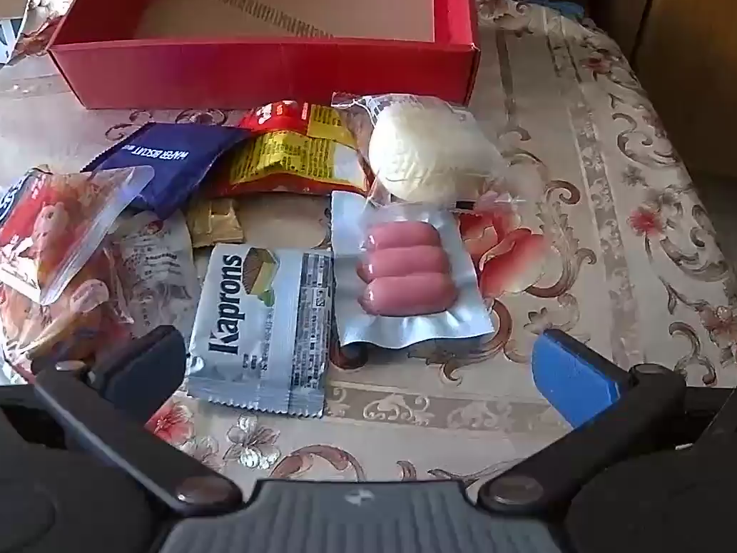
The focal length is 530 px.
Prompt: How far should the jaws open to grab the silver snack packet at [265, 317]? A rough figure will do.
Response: 2in

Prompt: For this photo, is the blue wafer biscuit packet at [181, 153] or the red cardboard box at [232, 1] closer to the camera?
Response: The blue wafer biscuit packet

